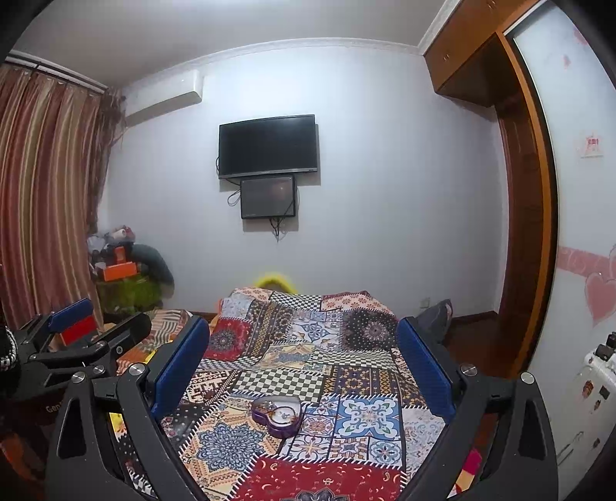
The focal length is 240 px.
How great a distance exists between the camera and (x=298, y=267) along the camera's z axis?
1789 mm

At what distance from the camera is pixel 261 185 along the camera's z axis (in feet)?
5.375

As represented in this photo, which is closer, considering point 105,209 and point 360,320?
point 360,320

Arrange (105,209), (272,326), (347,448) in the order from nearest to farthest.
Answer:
(347,448) → (272,326) → (105,209)

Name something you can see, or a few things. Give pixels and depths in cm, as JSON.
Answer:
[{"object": "jewelry box", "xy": [277, 416], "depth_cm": 37.1}, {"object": "bedspread", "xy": [308, 347], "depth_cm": 77.3}]

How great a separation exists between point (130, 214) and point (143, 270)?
653mm

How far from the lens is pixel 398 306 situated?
5.865 ft

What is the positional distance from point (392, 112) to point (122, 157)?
8.279 feet

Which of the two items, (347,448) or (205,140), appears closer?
(347,448)

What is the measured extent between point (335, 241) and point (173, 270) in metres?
1.377

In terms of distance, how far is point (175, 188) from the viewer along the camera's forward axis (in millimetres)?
1754

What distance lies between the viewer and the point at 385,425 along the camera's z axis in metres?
0.359

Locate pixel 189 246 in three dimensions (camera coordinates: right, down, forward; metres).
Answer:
(-0.908, -0.066, 1.818)

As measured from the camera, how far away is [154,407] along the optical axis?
0.218 ft

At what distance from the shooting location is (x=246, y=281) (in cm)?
183.3

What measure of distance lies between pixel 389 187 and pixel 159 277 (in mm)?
1975

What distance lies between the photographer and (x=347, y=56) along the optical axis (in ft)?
4.845

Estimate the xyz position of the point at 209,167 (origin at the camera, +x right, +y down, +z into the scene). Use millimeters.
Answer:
(-722, -700, 1714)
